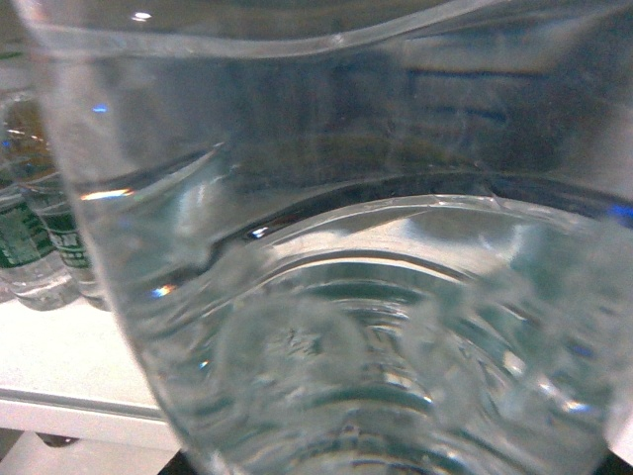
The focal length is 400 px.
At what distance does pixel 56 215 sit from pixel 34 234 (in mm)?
56

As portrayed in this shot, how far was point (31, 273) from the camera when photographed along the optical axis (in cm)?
36.0

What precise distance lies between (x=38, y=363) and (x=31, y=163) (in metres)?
0.175

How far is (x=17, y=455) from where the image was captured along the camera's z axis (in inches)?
23.31

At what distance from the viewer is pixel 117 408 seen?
0.310 meters

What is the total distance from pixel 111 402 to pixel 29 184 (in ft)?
0.585

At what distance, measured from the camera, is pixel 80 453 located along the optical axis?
58.8 centimetres

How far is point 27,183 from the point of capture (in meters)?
0.299

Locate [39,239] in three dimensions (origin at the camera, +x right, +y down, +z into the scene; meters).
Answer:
(-0.252, -0.005, 0.351)

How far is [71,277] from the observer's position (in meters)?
0.386

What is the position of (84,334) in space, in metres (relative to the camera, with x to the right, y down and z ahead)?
(-0.221, 0.083, 0.366)

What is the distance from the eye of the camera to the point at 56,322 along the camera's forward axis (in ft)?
1.248

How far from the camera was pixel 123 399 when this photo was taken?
1.022ft

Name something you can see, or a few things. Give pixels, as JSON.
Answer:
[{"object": "clear ribbed water bottle", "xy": [346, 248]}]
